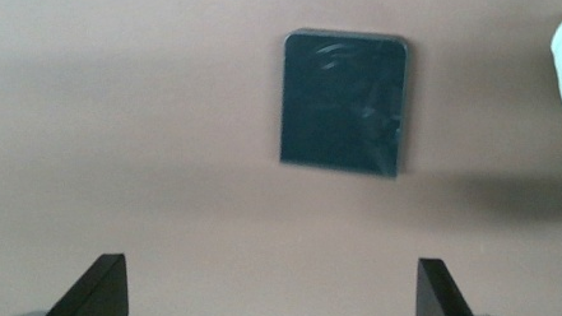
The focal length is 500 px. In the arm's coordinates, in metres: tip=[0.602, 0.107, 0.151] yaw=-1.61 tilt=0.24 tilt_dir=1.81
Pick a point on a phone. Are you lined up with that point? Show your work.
Phone: at (344, 101)
Going straight down, the gripper lands at: (343, 146)
Error right in the image ~ 0.001 m
Error up in the image ~ 0.028 m
Image right, in the arm's axes = (cos(yaw), sin(yaw)) = (cos(-1.61), sin(-1.61)) = (-0.039, -0.999)
Image up, in the arm's axes = (-sin(yaw), cos(yaw)) = (0.999, -0.039)
Move = error right * image right + error up * image up = 0.001 * (-0.039, -0.999) + 0.028 * (0.999, -0.039) = (0.028, -0.002) m
Goal = tip + move = (0.602, 0.107) + (0.028, -0.002) = (0.630, 0.105) m
Length of the move = sqrt(0.028**2 + (-0.002)**2) = 0.028 m
Lined up (within 0.02 m)? 0.028 >= 0.02, so no
